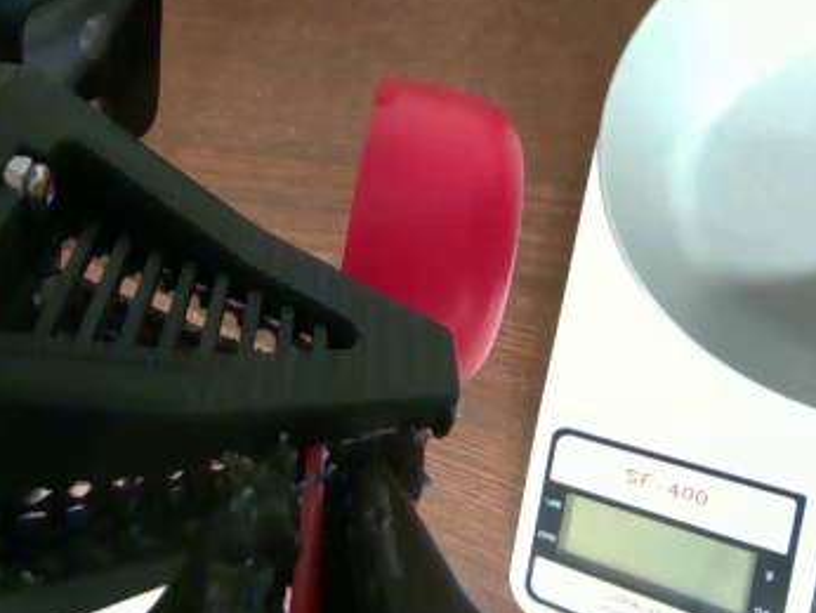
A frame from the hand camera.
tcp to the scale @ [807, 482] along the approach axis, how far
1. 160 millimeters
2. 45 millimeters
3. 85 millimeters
3
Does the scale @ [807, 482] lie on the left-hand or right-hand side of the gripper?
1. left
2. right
2
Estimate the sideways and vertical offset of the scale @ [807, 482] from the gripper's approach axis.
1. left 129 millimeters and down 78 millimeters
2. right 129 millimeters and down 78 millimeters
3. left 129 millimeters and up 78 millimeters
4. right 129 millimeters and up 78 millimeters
2
